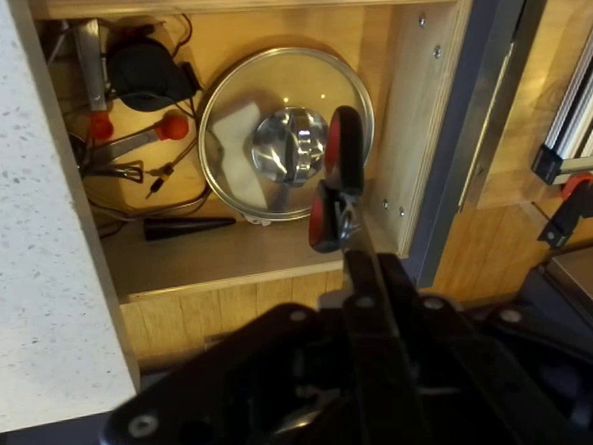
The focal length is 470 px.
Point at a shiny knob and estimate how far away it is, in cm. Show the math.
Location: (283, 147)
Endpoints: (279, 184), (295, 107)
Apparent size = √((295 − 279)² + (184 − 107)²) = 79 px
Actual size ≈ 7.6 cm
Depth = focal length × actual size ÷ apparent size = 470 × 7.6 ÷ 79 = 45.2 cm
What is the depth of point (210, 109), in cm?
42.4
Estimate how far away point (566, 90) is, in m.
0.535
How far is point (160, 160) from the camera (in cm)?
46.2
